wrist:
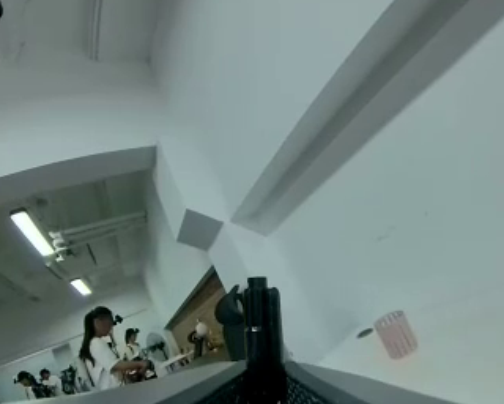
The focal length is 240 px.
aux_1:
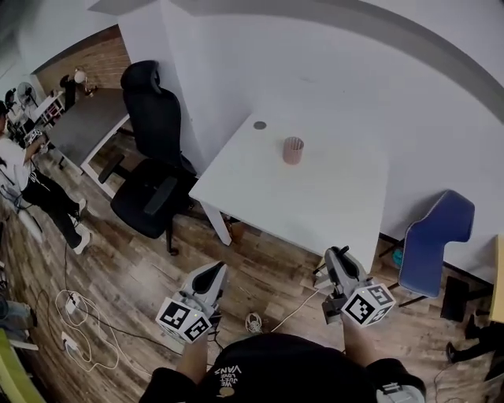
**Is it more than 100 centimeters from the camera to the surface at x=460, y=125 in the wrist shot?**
Nope.

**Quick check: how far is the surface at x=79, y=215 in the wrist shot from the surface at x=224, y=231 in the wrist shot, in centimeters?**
325

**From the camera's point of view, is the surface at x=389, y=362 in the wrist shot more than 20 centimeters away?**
Yep.

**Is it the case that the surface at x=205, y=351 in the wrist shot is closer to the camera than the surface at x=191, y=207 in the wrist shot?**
Nope.

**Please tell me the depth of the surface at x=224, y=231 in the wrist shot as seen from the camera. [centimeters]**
125

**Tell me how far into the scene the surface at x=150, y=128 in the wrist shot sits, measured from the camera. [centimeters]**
155

